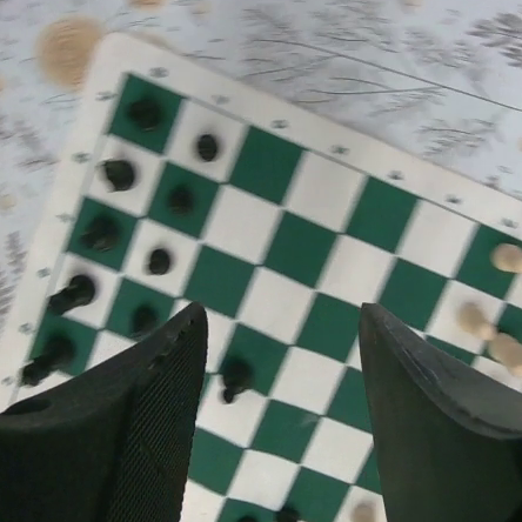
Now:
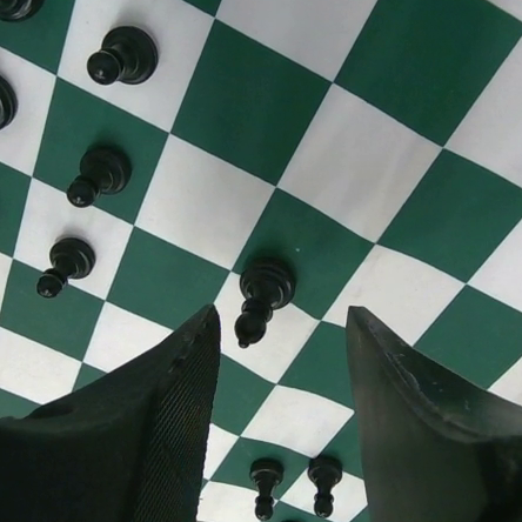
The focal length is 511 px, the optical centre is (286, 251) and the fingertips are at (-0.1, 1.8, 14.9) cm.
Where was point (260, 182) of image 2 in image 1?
[228, 319]
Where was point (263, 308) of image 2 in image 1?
[233, 385]
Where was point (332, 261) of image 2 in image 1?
[269, 360]
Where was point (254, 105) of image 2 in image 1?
[221, 279]
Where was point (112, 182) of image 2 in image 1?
[148, 326]
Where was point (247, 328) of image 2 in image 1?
[225, 394]
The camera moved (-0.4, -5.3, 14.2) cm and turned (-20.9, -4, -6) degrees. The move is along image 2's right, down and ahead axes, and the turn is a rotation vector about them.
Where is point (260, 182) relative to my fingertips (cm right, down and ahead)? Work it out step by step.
Match in image 1: (228, 319)
Lens distortion: small
Corrected for the turn = (228, 319) rotated by (20.9, 4, 6) degrees = (267, 126)
Shift in y = 126 − 182 = -56 px
Pixels from centre = 126 − 251 = -125 px
Depth = (focal length × move down − pixels from centre × move ahead) / shift = (511 × (-5.3) − (-125) × 14.2) / (-56) = (-2708.3 − (-1775)) / (-56) = -933.3 / (-56) = 16.7 cm
Right of the camera = (x − centre x) × depth / focal length = (260 − 286) × 16.7 / 511 = -0.8 cm
Down from the camera = (y − centre y) × depth / focal length = (182 − 251) × 16.7 / 511 = -2.3 cm
Offset = (right, down, depth) − fingertips = (-0.8, -2.3, 16.7) − (-0.1, 1.8, 14.9) = (-0.7, -4.1, 1.8) cm
Between the fingers? no
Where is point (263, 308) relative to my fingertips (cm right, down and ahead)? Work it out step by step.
Match in image 1: (233, 385)
Lens distortion: small
Corrected for the turn = (233, 385) rotated by (20.9, 4, 6) degrees = (266, 191)
Shift in y = 191 − 308 = -117 px
Pixels from centre = 191 − 251 = -60 px
Depth = (focal length × move down − pixels from centre × move ahead) / shift = (511 × (-5.3) − (-60) × 14.2) / (-117) = (-2708.3 − (-852)) / (-117) = -1856.3 / (-117) = 15.9 cm
Right of the camera = (x − centre x) × depth / focal length = (263 − 286) × 15.9 / 511 = -0.7 cm
Down from the camera = (y − centre y) × depth / focal length = (308 − 251) × 15.9 / 511 = 1.8 cm
Offset = (right, down, depth) − fingertips = (-0.7, 1.8, 15.9) − (-0.1, 1.8, 14.9) = (-0.6, 0.0, 1.0) cm
Between the fingers? maybe
